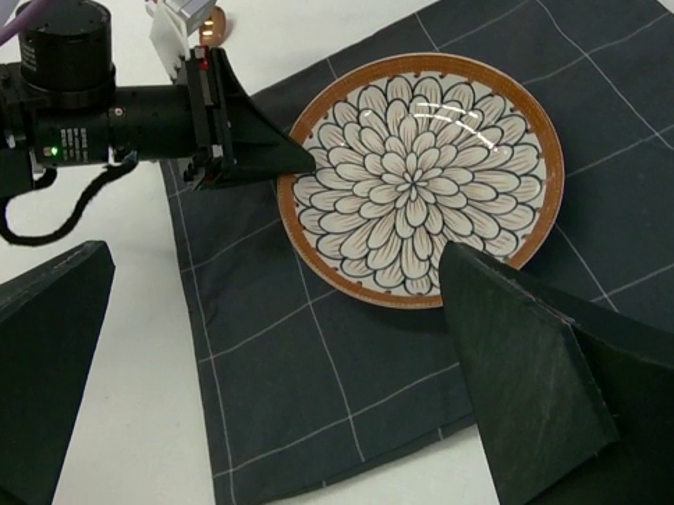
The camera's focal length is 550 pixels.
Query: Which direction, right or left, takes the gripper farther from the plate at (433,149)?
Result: Left
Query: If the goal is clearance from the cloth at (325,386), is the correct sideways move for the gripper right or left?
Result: Left
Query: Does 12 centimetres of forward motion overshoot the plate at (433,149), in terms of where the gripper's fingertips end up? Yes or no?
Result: No
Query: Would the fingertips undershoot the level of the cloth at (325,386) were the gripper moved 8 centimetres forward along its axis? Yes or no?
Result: No
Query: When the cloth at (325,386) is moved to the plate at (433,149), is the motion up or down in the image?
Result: Up
